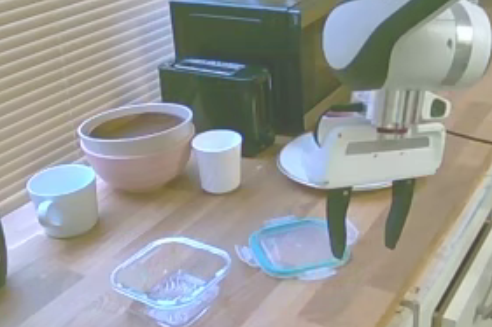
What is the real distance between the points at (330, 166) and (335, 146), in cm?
2.4
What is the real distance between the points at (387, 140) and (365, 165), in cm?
4.4
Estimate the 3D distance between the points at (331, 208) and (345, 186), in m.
0.044
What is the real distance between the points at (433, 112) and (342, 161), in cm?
13.4
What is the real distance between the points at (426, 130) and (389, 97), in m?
0.090
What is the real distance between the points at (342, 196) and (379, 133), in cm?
8.5
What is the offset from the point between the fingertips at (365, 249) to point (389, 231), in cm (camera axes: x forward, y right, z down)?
1.7, 3.4, -2.1
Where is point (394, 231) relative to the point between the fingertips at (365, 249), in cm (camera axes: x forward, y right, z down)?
1.0, 4.0, -2.1
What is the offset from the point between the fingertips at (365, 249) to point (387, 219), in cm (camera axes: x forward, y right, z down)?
1.8, 3.2, -3.7
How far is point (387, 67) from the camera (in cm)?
65.5
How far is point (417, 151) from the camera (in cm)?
85.5
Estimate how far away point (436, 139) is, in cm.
86.5
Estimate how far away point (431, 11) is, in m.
0.584
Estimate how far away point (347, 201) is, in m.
0.820
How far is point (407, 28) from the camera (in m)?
0.608
